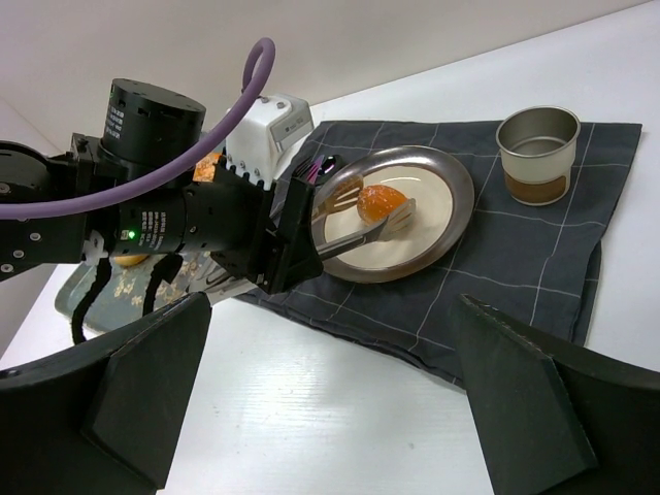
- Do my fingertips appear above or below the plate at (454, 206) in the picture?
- Below
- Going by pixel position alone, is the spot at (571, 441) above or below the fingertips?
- Below
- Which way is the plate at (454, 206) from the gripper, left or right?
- Right
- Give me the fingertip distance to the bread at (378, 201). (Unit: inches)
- 13.6 in
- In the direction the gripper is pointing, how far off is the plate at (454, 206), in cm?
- 26.3 cm
